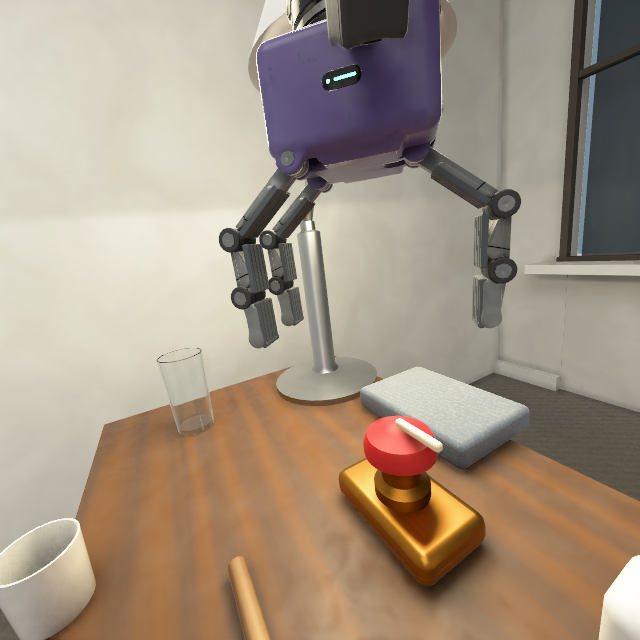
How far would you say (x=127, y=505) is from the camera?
14.33 inches

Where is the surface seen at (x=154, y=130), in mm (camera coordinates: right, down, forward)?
(-571, -654, 1048)

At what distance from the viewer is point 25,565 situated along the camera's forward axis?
0.854 ft

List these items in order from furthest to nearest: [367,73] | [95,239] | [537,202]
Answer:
1. [537,202]
2. [95,239]
3. [367,73]

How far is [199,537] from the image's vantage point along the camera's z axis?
310 mm

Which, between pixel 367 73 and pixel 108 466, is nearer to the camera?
pixel 367 73

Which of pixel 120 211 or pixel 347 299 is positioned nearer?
pixel 120 211

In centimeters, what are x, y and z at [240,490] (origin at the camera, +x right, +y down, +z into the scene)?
(-9.6, 20.5, 36.6)

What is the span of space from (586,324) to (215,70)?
221.2cm

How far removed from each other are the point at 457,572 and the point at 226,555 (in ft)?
0.675

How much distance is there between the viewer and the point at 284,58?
149 mm

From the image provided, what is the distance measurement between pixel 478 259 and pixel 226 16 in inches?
58.02

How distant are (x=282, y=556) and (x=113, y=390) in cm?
109.2

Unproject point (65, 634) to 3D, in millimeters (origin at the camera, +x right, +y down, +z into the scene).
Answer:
(-201, 248, 240)

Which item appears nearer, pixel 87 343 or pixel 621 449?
pixel 87 343

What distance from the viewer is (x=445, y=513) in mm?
269

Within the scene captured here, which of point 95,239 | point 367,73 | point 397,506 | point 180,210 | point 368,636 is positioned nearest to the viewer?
point 367,73

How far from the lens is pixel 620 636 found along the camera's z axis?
5.25 inches

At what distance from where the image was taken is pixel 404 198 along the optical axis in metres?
1.613

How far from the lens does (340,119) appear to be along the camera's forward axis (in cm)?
14.9

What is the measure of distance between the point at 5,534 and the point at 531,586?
5.029 feet

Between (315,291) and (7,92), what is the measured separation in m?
1.109

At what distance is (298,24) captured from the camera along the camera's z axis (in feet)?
0.535
